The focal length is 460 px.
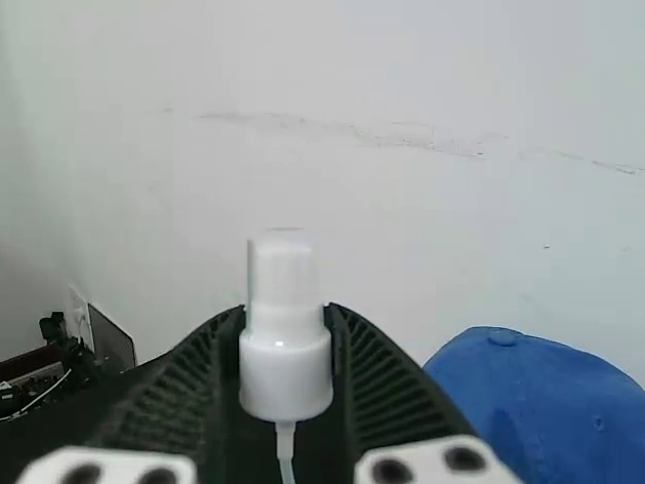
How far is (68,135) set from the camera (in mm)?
932

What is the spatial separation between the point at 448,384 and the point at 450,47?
25.9cm

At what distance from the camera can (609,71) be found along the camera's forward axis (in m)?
0.308

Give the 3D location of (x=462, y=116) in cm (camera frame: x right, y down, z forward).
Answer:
(11.5, -10.3, 38.3)

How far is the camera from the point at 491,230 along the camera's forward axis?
39.2cm

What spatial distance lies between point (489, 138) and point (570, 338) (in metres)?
0.169

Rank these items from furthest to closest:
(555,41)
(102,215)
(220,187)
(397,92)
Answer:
(102,215), (220,187), (397,92), (555,41)

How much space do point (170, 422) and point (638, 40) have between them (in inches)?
13.61

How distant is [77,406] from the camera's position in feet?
1.383

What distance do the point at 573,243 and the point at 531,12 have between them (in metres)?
0.168

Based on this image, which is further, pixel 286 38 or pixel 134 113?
pixel 134 113

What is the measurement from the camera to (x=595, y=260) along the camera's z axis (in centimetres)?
34.3

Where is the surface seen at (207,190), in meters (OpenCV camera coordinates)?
(-0.163, -0.073, 0.656)

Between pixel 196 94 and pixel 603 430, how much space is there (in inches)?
22.22

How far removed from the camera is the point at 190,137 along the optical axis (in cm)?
64.9

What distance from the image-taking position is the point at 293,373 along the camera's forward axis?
0.377 feet

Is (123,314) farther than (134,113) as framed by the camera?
Yes

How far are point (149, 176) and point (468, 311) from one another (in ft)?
1.829

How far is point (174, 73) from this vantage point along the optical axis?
0.628m

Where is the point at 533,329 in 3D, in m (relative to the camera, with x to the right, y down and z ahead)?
(0.173, 0.072, 0.388)

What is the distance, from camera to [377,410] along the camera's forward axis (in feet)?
0.305

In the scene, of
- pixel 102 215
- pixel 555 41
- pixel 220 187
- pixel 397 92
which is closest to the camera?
pixel 555 41

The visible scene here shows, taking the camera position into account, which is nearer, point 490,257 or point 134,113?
point 490,257
